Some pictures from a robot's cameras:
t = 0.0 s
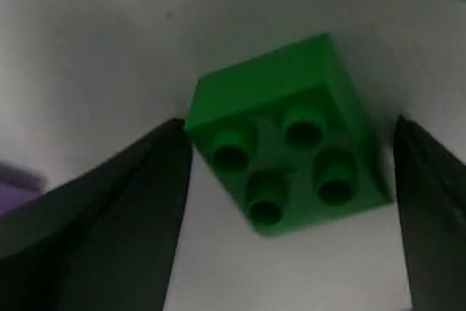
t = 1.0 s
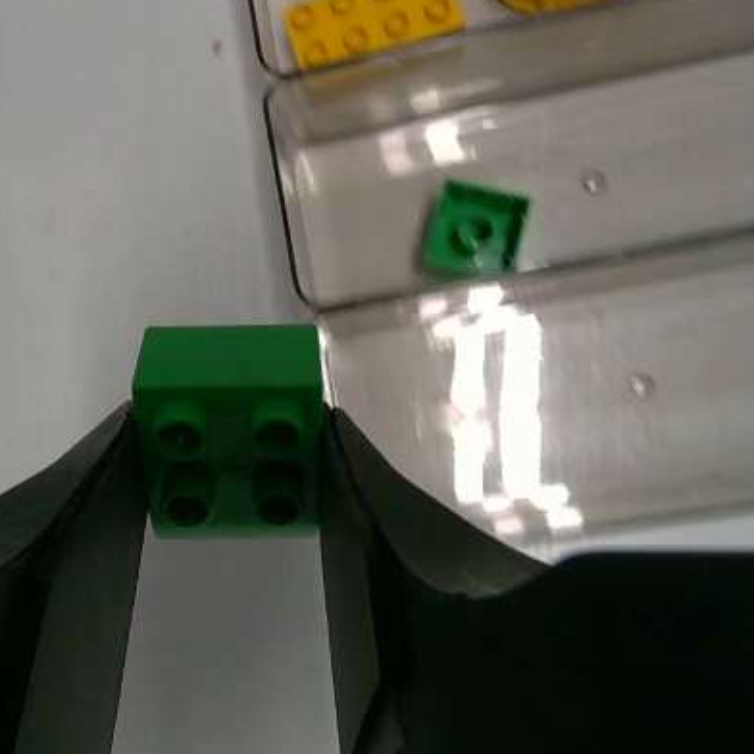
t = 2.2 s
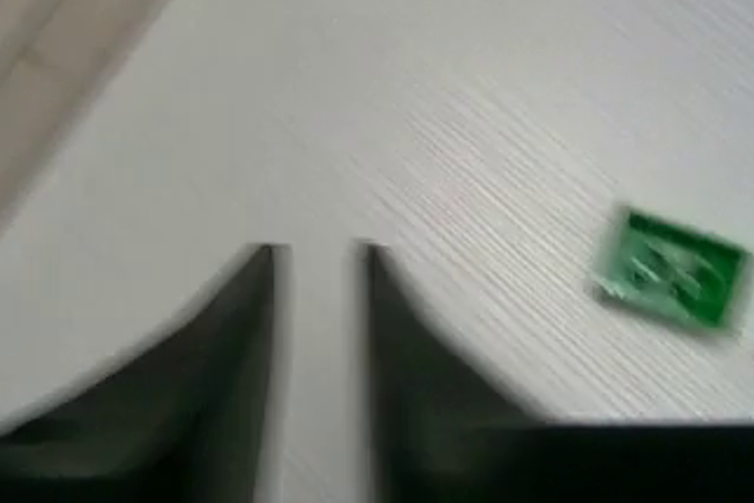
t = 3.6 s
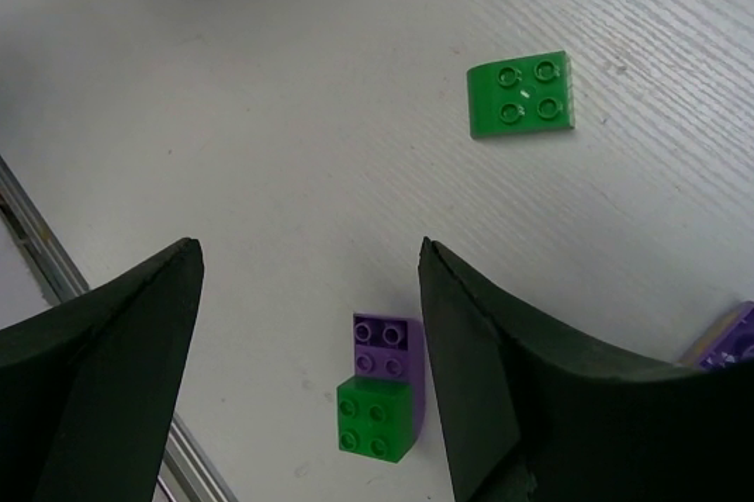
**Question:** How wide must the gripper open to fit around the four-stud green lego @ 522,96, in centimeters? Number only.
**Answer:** 3.2

